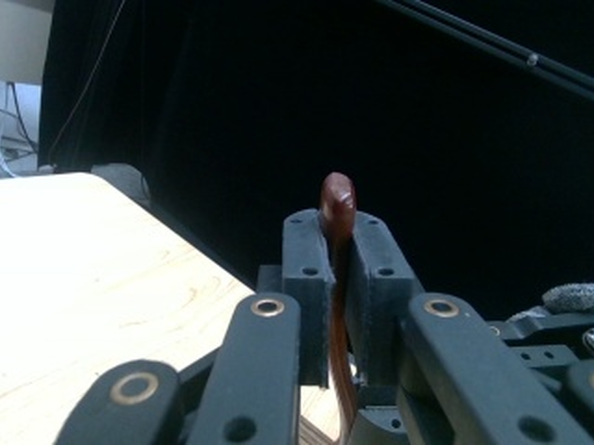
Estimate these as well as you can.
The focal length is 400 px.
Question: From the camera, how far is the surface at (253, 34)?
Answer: 1211 millimeters

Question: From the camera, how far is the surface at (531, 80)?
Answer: 890 millimeters

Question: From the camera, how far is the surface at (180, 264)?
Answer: 452 millimeters

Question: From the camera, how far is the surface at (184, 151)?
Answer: 1419 millimeters

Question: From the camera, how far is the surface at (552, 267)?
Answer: 943 millimeters

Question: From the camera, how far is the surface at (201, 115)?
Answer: 1357 millimeters

